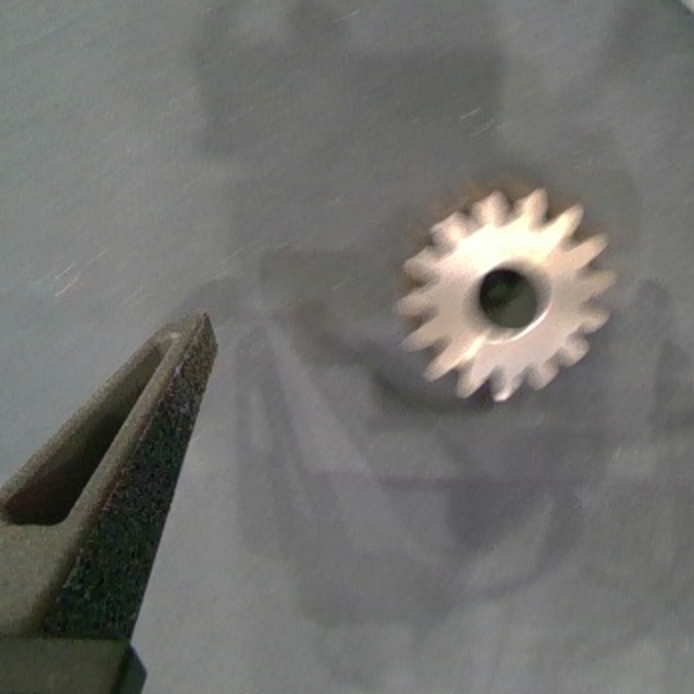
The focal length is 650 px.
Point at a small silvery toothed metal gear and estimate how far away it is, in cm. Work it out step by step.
Pixel: (501, 307)
Edge pixels: (432, 348), (579, 240)
Span in the image = √((579 − 432)² + (348 − 240)²) = 182 px
Actual span ≈ 3.7 cm
Distance = focal length × actual span / span in the image = 650 × 3.7 / 182 = 13.2 cm
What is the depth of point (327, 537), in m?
0.182
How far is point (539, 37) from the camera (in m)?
0.133
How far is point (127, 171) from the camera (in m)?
0.135
